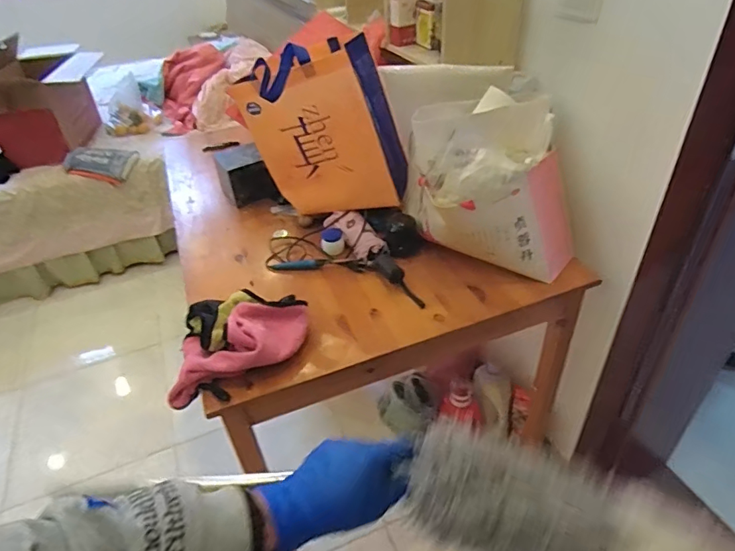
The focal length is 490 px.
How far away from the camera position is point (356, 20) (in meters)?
1.33

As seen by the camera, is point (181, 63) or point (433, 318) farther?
point (181, 63)

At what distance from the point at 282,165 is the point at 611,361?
0.80 metres

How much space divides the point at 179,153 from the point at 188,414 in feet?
2.91

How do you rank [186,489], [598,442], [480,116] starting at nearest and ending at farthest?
[186,489] → [480,116] → [598,442]

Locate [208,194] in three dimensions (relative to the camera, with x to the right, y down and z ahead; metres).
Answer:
(-0.413, -0.211, 1.265)

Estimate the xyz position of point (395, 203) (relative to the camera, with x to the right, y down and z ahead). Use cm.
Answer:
(6.0, -15.4, 105.4)

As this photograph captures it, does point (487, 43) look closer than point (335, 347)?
No

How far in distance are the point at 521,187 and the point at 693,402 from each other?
2.448ft

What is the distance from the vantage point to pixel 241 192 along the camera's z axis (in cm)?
120.3

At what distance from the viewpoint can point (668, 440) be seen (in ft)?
4.04

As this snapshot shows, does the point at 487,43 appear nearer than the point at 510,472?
No

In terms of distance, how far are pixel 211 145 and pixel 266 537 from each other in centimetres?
134.7

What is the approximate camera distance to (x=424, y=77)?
97.3cm

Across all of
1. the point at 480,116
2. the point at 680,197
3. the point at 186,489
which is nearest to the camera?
the point at 186,489

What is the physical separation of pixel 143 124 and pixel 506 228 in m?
2.09

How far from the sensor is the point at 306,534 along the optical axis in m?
0.39

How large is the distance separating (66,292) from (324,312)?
69.40 inches

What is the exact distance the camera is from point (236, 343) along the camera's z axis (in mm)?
783

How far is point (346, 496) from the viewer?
0.40 metres

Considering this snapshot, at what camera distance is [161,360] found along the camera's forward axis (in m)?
1.96

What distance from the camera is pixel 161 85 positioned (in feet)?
8.05

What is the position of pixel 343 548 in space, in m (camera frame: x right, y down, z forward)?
(-0.060, 0.682, 1.229)
